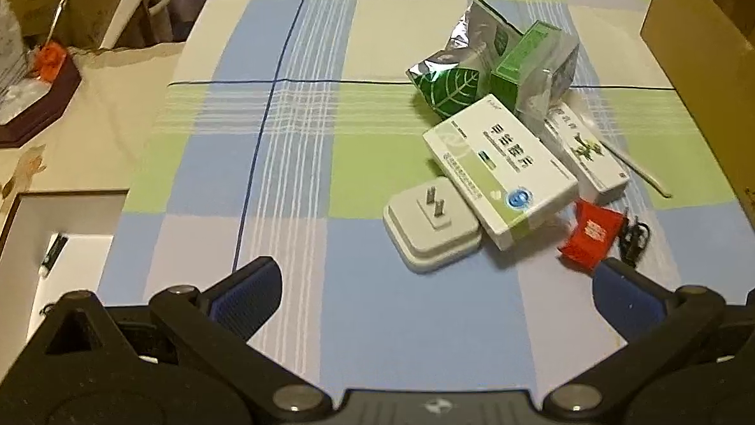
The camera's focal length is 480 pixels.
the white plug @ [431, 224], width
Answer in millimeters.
Approx. 60 millimeters.

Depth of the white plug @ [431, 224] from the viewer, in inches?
Approx. 13.4 inches.

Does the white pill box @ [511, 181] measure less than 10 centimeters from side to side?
Yes.

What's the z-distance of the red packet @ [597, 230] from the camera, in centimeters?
Approx. 36.0 centimeters.

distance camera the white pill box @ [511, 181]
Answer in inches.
Approx. 13.3 inches.

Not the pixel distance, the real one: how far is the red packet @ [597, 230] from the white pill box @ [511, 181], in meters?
Approx. 0.087 meters.

